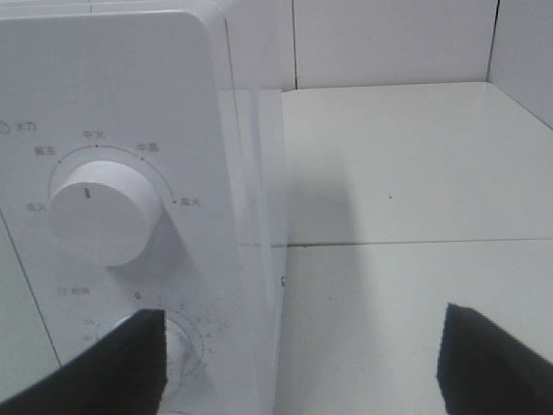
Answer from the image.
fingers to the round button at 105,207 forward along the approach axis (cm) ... 6.6
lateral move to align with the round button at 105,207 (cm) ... left by 7.0
